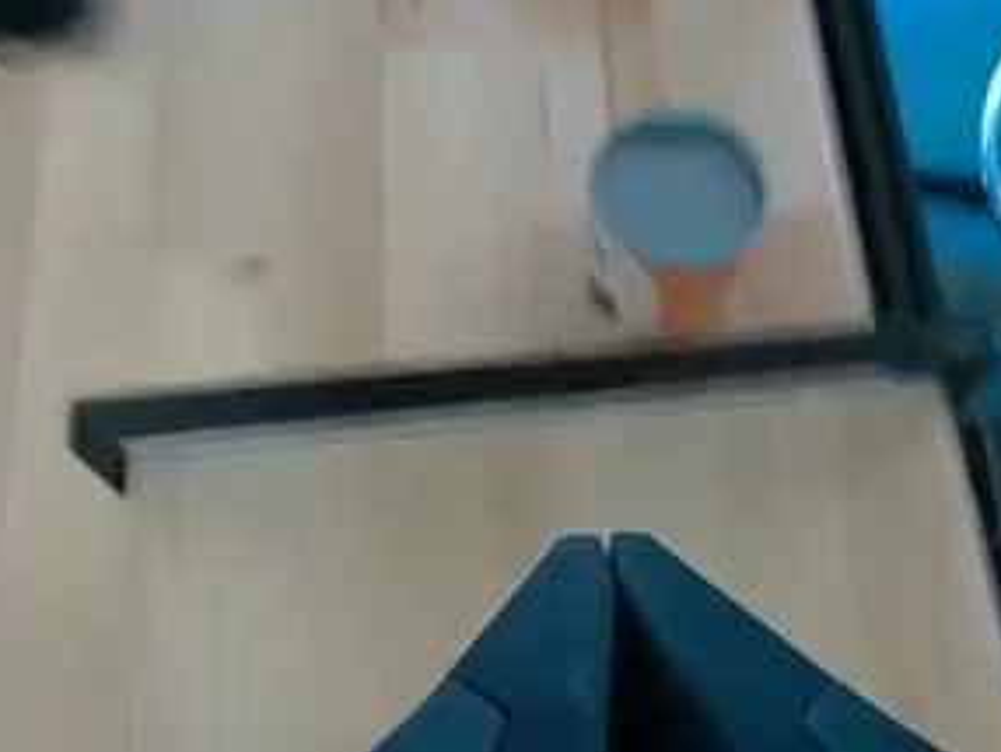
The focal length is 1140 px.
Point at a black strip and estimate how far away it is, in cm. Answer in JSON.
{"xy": [915, 351], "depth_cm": 24.6}
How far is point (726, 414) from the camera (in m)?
0.272
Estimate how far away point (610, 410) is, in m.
0.272
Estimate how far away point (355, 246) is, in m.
0.457
